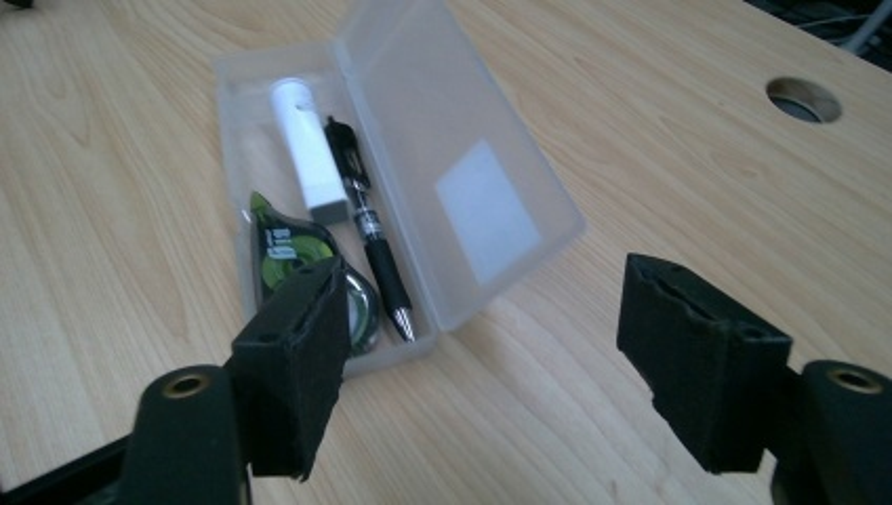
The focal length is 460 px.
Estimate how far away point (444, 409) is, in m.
0.18
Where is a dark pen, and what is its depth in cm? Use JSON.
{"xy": [339, 131], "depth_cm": 25.3}
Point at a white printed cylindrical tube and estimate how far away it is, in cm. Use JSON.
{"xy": [299, 120], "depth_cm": 24.5}
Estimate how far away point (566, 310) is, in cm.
21.3
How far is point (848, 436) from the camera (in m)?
0.05
